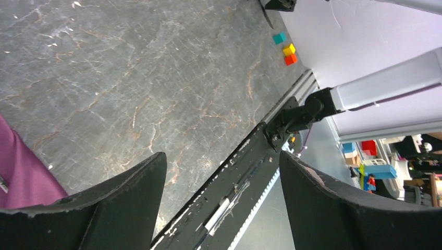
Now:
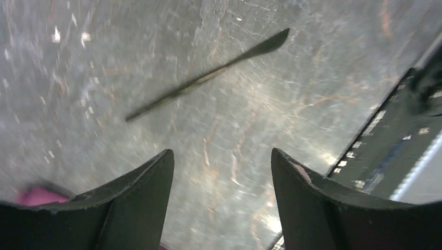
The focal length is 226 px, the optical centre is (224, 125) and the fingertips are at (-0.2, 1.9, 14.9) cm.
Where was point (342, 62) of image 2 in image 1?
[229, 100]
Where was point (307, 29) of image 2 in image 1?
[212, 73]
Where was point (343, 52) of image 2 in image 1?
[229, 95]
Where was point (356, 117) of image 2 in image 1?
[235, 136]
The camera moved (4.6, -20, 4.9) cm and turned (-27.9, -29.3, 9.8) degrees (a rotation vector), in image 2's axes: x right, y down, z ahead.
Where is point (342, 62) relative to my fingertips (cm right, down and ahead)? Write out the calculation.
Same point in image 1: (229, 100)
Lens distortion: small
With the camera's turn undone = (229, 100) rotated by (27.9, 29.3, -9.8) degrees = (357, -62)
Shift in y = -62 - 62 = -124 px
Pixels from centre = -62 - 125 = -187 px
Depth = (focal length * move down - pixels from centre * move ahead) / shift = (226 * (-20) - (-187) * 4.9) / (-124) = (-4520 - (-916.3)) / (-124) = -3603.7 / (-124) = 29.1 cm
Right of the camera: about 15.4 cm
Down from the camera: about -8.3 cm
From the fingertips = (right, down, depth) - fingertips = (15.4, -8.3, 29.1) - (-0.2, 1.9, 14.9) = (15.6, -10.2, 14.2) cm
Would the fingertips close on that exact spot? no
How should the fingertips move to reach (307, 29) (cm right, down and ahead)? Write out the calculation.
Same point in image 1: (212, 73)
Lens distortion: small
With the camera's turn undone = (212, 73) rotated by (27.9, 29.3, -9.8) degrees = (328, -98)
Shift in y = -98 - 29 = -127 px
Pixels from centre = -98 - 125 = -223 px
Depth = (focal length * move down - pixels from centre * move ahead) / shift = (226 * (-20) - (-223) * 4.9) / (-127) = (-4520 - (-1092.7)) / (-127) = -3427.3 / (-127) = 27.0 cm
Right of the camera: about 10.0 cm
Down from the camera: about -11.6 cm
From the fingertips = (right, down, depth) - fingertips = (10.0, -11.6, 27.0) - (-0.2, 1.9, 14.9) = (10.2, -13.5, 12.1) cm
Would the fingertips close on that exact spot? no
